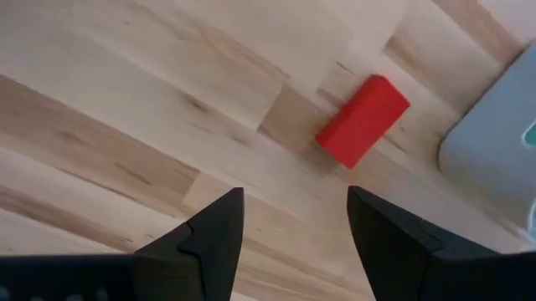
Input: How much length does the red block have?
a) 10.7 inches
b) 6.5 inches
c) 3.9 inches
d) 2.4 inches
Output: d
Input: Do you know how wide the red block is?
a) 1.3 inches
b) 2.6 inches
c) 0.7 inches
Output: a
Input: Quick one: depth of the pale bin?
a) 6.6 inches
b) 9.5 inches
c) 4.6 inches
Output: a
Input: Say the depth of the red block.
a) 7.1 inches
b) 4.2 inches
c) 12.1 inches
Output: a
